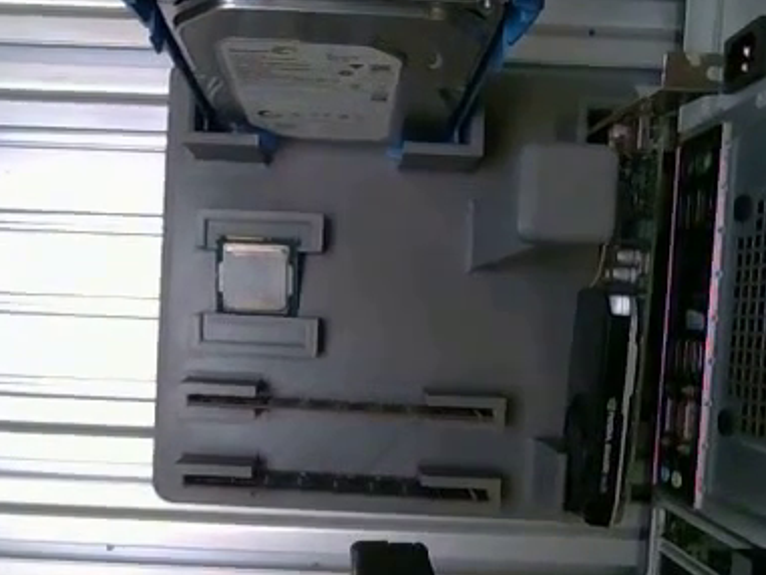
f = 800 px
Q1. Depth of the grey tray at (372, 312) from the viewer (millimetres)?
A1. 368 mm or so.

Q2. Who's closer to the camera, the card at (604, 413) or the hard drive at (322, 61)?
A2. The hard drive is nearer the lens.

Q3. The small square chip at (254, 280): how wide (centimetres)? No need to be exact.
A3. roughly 4 cm

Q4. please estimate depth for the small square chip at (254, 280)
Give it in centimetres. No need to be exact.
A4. 36 cm from the camera.

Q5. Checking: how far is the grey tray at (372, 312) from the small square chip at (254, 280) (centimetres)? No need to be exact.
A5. roughly 6 cm

